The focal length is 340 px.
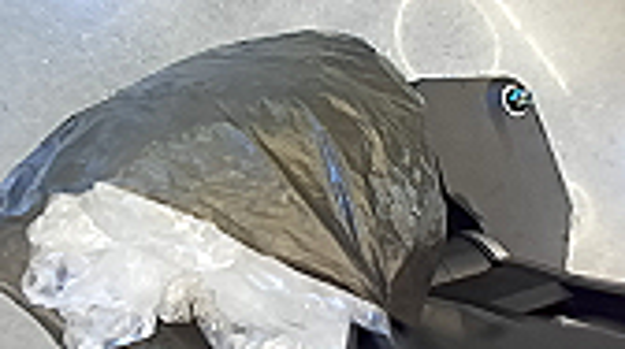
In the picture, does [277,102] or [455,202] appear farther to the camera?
[455,202]

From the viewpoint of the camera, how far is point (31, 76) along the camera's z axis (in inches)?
24.71

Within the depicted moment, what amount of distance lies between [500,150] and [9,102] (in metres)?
0.874

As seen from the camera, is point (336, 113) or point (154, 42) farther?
point (154, 42)

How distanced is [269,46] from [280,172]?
15.1cm

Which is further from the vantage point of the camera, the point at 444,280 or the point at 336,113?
the point at 444,280

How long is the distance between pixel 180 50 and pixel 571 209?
2.681 ft

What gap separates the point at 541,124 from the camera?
1.904 ft

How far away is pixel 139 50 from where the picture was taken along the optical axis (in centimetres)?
66.6

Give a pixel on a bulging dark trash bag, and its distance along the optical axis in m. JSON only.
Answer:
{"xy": [280, 139], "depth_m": 0.157}

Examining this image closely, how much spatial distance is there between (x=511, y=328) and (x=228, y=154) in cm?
19.7

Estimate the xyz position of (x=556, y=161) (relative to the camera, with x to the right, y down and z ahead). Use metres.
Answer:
(0.415, -0.022, 0.574)

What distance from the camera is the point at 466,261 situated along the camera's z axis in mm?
388

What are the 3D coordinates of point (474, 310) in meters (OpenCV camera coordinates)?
(0.106, 0.089, 0.220)

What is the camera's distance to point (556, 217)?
547 millimetres

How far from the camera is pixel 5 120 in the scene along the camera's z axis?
61.8 centimetres

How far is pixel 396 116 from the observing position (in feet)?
0.701

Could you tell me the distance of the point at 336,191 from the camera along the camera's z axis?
0.152 meters
